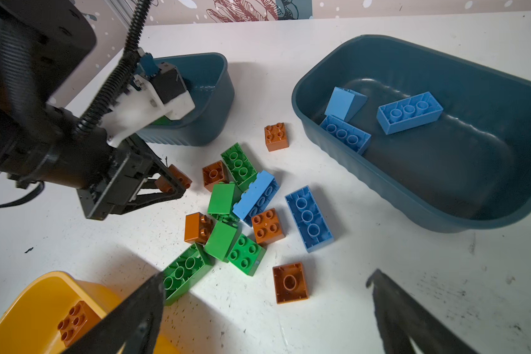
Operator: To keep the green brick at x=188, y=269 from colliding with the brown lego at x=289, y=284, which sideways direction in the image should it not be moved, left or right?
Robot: Right
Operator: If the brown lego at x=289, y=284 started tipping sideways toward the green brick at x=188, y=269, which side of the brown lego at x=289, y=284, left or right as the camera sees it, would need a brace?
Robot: Left
